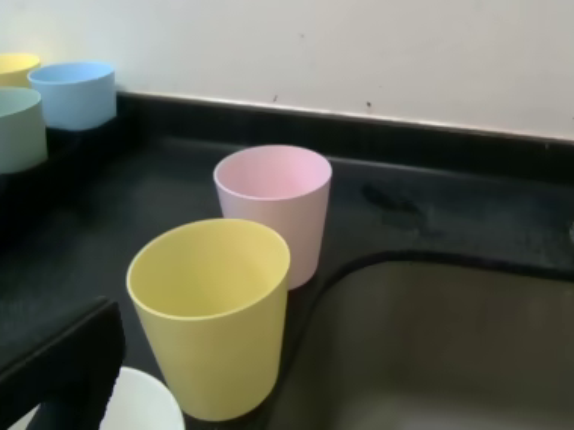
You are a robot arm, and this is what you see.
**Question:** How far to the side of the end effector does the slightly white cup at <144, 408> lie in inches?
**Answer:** left by 4.5 inches

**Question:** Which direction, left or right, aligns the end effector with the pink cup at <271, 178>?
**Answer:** left

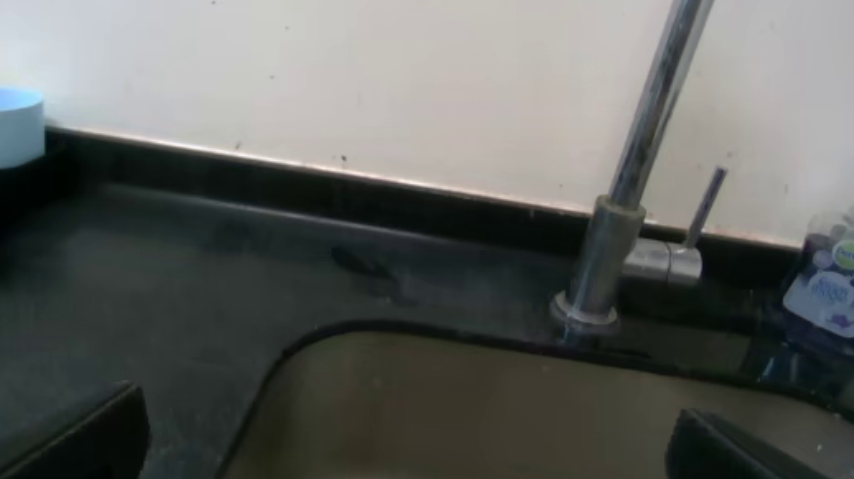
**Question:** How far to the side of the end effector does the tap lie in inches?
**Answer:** right by 5.8 inches

